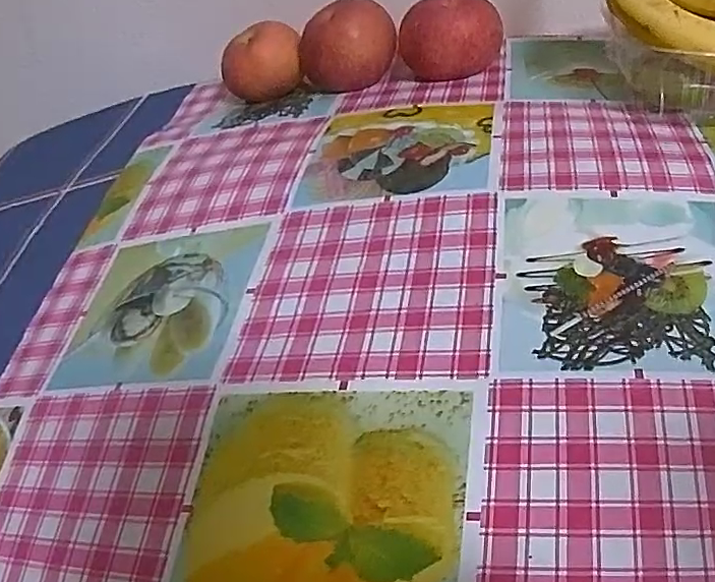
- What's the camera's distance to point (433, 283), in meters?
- About 0.299 meters.
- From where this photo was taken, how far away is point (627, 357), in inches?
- Close to 9.5 inches.
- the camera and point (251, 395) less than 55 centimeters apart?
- Yes.
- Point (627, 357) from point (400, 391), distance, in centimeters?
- ~9.6 centimeters
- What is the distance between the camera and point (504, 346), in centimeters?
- Point (504, 346) sits about 26.1 centimeters away.
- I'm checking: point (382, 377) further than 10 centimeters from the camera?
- Yes.
